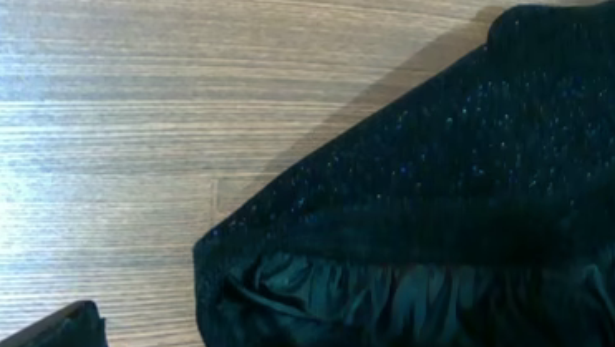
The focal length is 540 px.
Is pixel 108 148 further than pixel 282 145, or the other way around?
pixel 282 145

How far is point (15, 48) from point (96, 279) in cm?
13.3

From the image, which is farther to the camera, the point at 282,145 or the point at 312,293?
the point at 282,145

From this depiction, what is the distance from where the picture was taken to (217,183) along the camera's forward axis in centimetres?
32.8

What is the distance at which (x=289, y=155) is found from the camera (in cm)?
33.8

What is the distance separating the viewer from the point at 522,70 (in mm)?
330

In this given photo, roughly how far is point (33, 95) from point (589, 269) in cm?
33.5

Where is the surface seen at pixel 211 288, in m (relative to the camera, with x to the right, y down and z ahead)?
(-0.047, 0.057, 0.280)

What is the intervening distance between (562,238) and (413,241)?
3.69 inches

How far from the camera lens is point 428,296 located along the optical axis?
1.040ft

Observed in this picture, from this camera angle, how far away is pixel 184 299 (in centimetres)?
32.2

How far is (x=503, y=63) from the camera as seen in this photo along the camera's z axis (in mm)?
332

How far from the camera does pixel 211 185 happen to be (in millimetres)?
327

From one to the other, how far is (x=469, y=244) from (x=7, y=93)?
272 millimetres

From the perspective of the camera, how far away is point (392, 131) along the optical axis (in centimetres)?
32.2

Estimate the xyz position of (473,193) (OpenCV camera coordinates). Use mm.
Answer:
(101, 12, 319)

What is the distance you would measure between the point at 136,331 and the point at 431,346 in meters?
0.168

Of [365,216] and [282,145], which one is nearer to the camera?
[365,216]

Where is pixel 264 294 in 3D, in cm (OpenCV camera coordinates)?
(-2.3, 6.7, 31.0)

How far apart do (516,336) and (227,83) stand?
9.08 inches

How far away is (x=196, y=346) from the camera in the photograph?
12.68 inches
